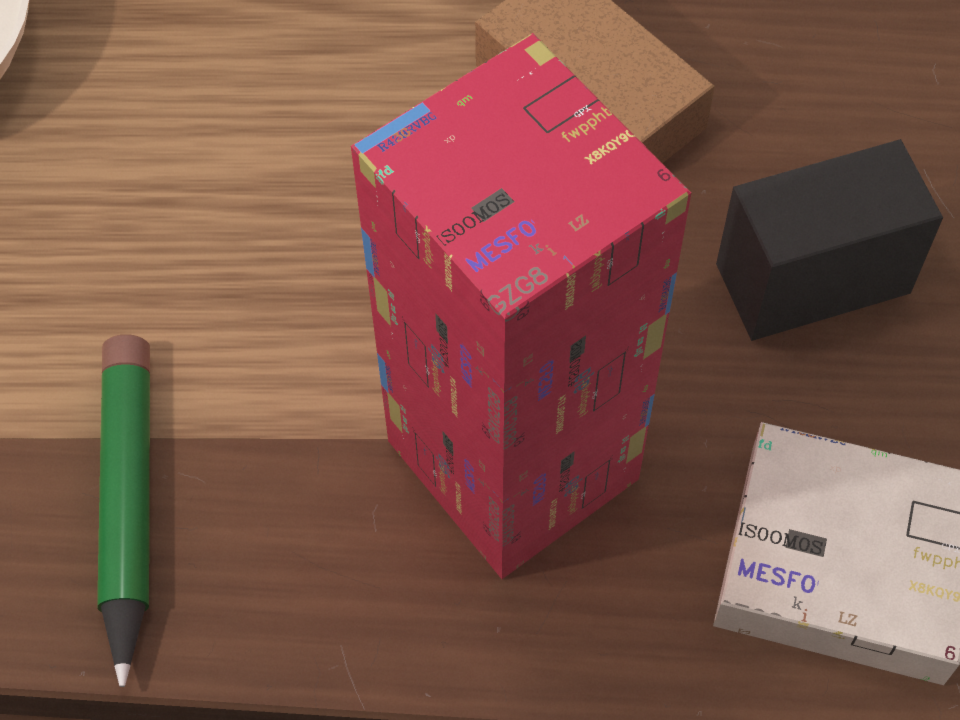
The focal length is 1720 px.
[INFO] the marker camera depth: 63.5 cm
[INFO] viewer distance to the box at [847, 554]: 61.5 cm
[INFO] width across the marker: 1.8 cm
